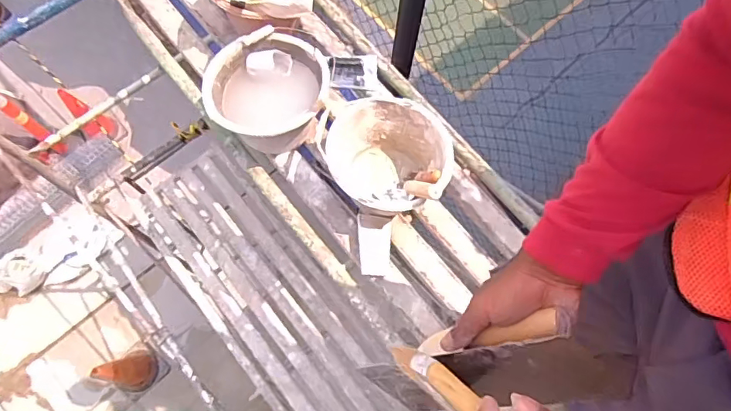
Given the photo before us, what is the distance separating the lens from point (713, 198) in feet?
1.350

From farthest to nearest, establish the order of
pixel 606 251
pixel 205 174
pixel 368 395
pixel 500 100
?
1. pixel 205 174
2. pixel 368 395
3. pixel 500 100
4. pixel 606 251

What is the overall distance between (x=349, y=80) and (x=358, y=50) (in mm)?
127

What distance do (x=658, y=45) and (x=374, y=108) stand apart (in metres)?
0.630

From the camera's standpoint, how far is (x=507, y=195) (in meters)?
1.283

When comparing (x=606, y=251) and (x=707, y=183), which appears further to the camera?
(x=606, y=251)

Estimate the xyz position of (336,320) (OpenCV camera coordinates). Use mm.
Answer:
(-120, 479, 2057)

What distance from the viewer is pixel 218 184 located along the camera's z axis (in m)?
2.227

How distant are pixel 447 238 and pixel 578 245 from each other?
32.33 inches

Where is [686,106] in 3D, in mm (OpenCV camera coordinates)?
(221, -68, 341)

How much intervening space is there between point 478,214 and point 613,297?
69.5 cm

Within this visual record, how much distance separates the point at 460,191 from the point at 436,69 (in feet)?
2.406

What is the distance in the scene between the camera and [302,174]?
1283 mm

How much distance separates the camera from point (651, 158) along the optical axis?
1.216 ft

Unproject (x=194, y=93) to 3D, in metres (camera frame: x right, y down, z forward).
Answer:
(-0.468, -0.305, 1.356)

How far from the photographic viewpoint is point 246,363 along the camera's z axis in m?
2.001

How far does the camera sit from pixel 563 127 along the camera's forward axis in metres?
1.490

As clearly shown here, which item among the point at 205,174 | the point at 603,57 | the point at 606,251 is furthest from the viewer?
the point at 205,174

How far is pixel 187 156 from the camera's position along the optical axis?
2.271 m

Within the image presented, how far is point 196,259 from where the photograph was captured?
6.957ft

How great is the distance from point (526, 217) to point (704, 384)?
83.7cm

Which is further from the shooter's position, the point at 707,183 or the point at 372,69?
the point at 372,69

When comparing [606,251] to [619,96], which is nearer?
[606,251]
